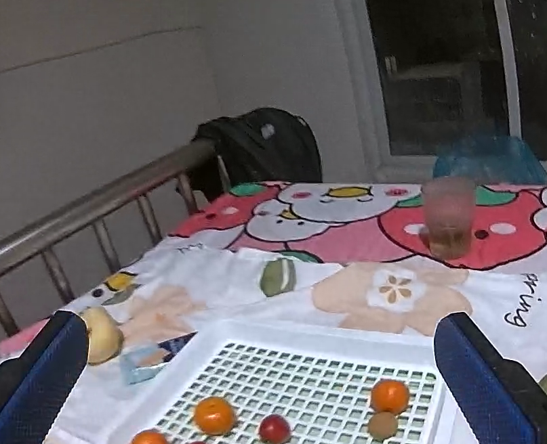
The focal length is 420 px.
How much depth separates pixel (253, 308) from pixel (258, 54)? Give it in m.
1.70 meters.
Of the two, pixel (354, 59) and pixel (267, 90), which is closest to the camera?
Pixel (354, 59).
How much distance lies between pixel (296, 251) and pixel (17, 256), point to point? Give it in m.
0.52 meters.
